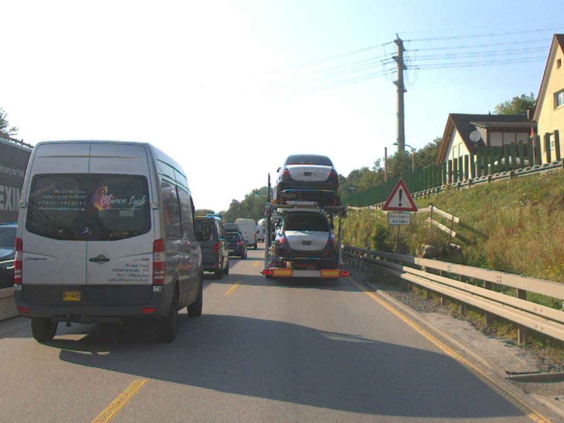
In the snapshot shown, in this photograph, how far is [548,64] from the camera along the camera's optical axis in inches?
2431

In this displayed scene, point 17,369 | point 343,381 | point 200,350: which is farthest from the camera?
point 200,350

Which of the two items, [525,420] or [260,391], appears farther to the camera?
[260,391]

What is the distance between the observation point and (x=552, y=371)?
922cm

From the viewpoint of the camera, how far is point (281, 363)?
988 centimetres

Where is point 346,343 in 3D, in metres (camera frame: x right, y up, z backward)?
(0.91, -1.76, -11.74)

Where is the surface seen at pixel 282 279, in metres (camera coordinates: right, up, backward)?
(0.03, -2.13, -27.66)

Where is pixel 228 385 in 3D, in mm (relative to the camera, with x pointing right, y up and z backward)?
(-541, -1676, -8463)

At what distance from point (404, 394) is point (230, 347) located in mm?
3688

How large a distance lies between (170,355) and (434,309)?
25.0 ft

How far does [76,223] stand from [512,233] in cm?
1665

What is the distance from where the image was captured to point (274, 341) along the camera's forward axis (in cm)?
1196

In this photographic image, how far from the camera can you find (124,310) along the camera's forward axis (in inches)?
403

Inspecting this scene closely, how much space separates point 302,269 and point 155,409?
20127 millimetres

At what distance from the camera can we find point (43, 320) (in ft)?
33.5

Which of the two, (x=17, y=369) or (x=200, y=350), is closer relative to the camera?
(x=17, y=369)

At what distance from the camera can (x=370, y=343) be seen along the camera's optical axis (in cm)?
1165

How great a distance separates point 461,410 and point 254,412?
180 centimetres

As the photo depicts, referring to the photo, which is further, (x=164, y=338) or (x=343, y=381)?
(x=164, y=338)

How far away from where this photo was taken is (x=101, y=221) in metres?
10.3

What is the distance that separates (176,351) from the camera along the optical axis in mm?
10860

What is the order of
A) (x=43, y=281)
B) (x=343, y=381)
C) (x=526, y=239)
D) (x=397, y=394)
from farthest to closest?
(x=526, y=239) > (x=43, y=281) > (x=343, y=381) > (x=397, y=394)

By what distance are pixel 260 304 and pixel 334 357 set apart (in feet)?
25.6
